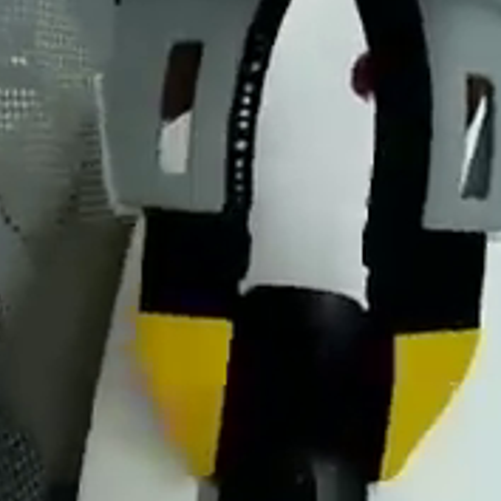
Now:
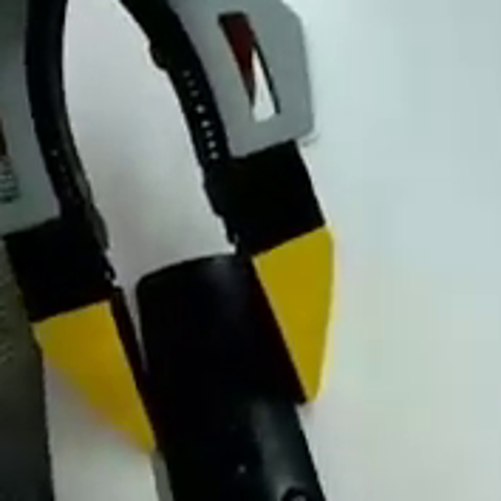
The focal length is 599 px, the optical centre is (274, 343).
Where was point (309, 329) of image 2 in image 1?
[416, 419]
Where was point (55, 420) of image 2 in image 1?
[105, 401]
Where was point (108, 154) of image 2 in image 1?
hidden
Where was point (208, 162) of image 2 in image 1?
[377, 211]
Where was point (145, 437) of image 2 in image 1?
[205, 461]
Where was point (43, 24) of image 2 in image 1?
out of view
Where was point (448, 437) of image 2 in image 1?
out of view
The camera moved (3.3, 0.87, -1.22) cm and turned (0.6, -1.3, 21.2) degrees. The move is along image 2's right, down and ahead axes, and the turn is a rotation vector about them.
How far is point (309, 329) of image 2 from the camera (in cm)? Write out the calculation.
In image 1: (416, 419)
Lens distortion: small
Without the rotation = (416, 419) rotated by (-0.6, 1.3, -21.2) degrees = (449, 366)
Shift in x = 449 - 309 = 140 px
Pixels from centre = 449 - 274 = 175 px
Depth = (focal length · move right - pixels from centre · move ahead) / shift = (599 · 3.3 - 175 · (-1.22)) / 140 = (1976.7 - (-213.5)) / 140 = 2190.2 / 140 = 15.6 cm
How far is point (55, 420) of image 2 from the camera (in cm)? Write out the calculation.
In image 1: (105, 401)
Lens distortion: too large to triangulate
Depth by eye ≈ 17.6 cm
